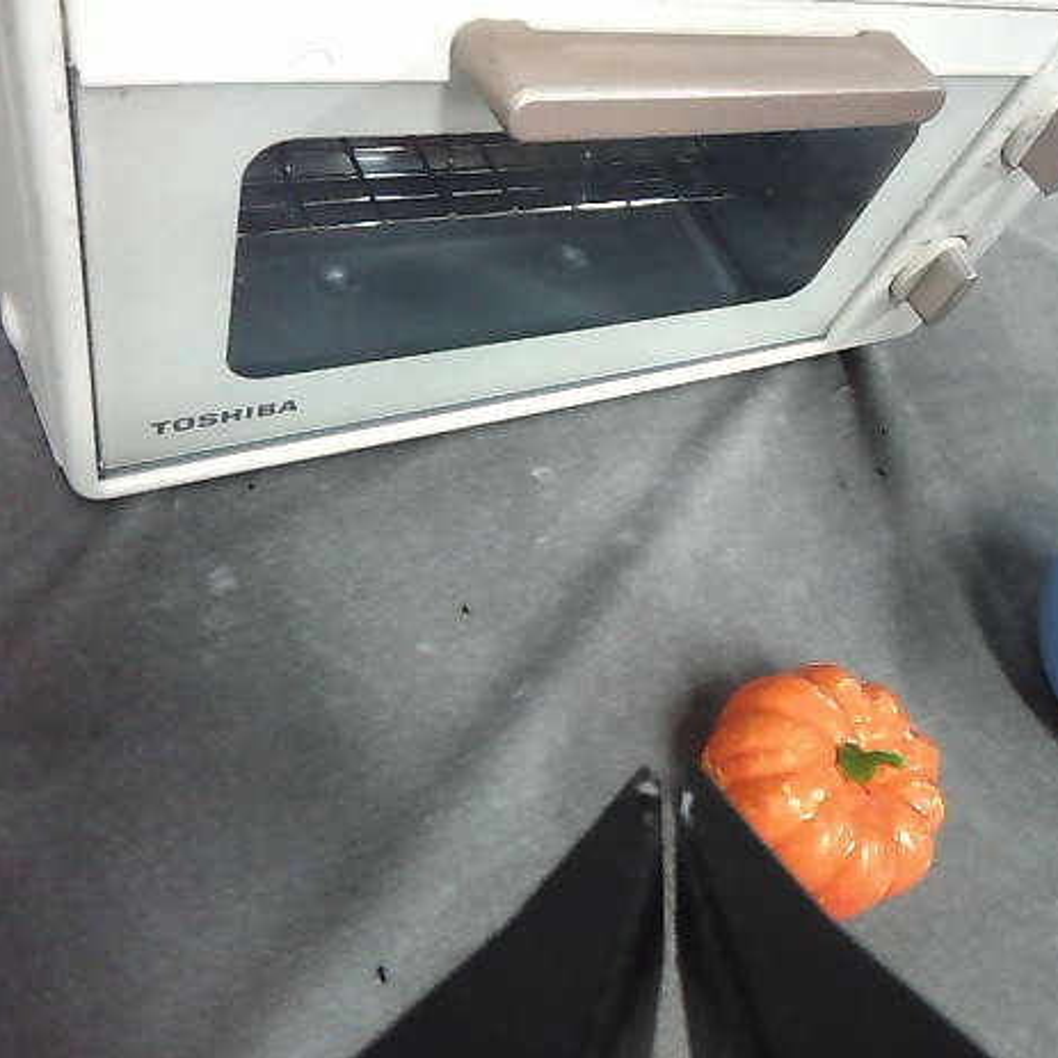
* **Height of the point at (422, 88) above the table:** 0.17 metres
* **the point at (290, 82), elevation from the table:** 0.18 metres
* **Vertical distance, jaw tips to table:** 0.21 metres
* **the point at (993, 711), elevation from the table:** 0.00 metres
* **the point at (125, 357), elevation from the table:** 0.09 metres
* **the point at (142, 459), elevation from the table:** 0.04 metres
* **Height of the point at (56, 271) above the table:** 0.13 metres
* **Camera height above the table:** 0.33 metres
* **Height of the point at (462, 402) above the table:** 0.04 metres
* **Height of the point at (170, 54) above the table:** 0.18 metres
